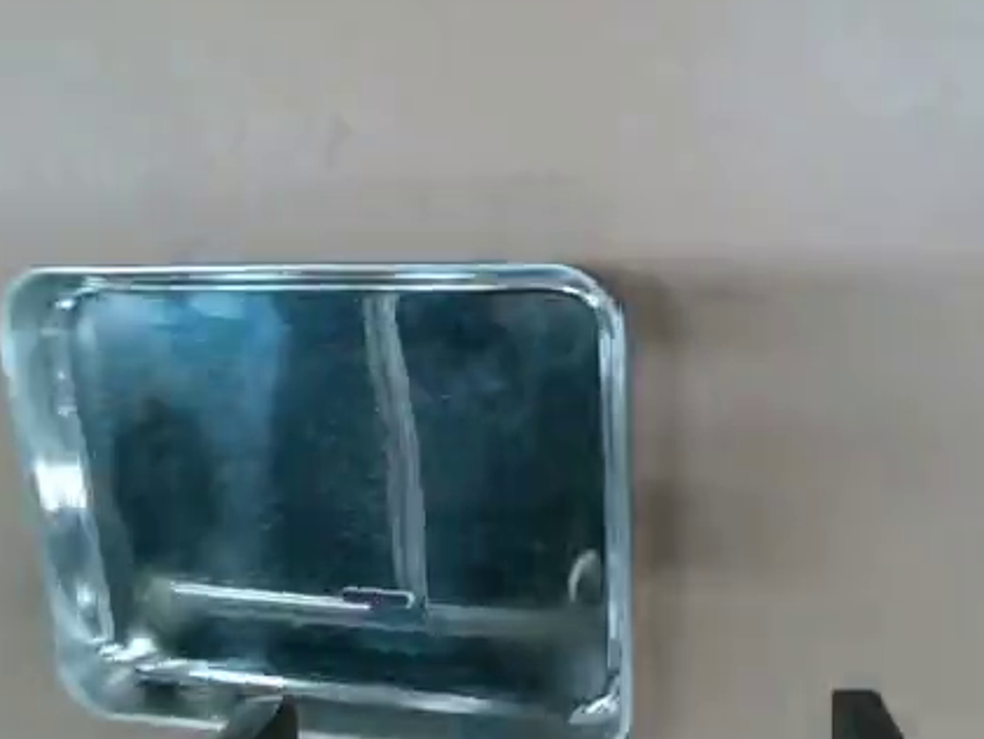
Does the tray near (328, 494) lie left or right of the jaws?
I'm going with left.
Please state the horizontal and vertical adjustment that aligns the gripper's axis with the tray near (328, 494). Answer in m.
Move the gripper 0.118 m to the left and 0.021 m down.
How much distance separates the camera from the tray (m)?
Approximately 0.385 m.
